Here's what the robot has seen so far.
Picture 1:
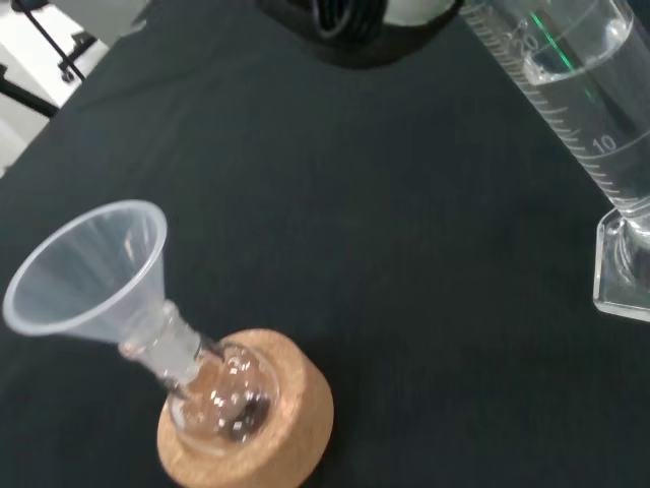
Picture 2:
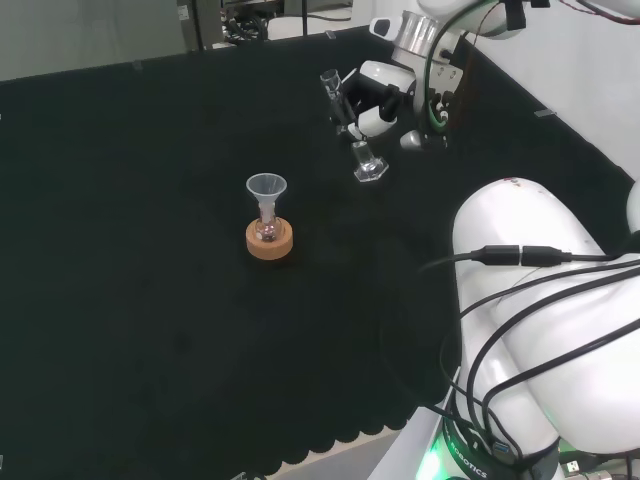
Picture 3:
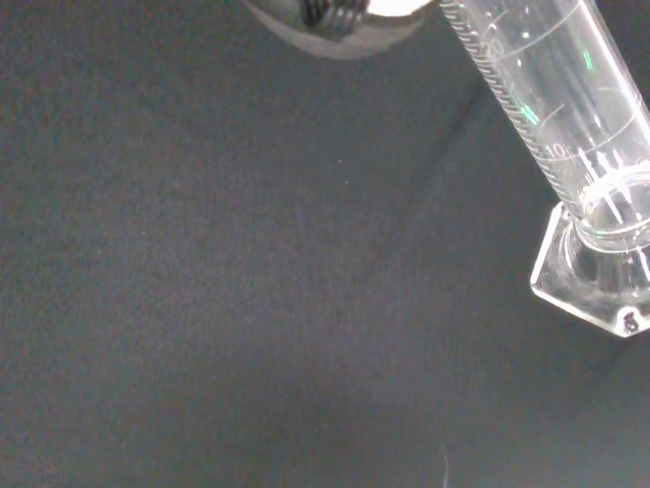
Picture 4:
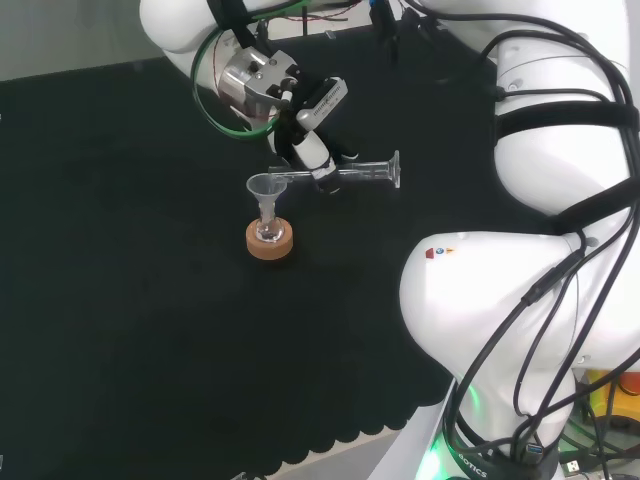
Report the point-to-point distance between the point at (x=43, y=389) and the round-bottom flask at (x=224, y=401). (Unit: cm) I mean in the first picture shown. around 21.2cm
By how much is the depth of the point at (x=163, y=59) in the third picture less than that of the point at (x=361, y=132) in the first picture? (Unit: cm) 16.8cm
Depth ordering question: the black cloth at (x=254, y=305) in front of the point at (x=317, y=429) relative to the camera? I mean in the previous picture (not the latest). yep
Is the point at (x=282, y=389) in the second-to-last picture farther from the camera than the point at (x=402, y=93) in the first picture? nope
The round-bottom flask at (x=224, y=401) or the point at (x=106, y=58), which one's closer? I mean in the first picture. the round-bottom flask at (x=224, y=401)
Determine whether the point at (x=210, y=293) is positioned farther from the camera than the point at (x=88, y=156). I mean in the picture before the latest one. yep
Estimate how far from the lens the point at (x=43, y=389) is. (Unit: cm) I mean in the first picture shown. around 40.8cm
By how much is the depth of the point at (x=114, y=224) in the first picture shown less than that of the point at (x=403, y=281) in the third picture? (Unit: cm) 13.4cm
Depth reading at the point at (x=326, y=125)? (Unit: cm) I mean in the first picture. around 46.7cm
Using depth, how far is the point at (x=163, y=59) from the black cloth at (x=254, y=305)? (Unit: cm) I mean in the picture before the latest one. around 13.7cm
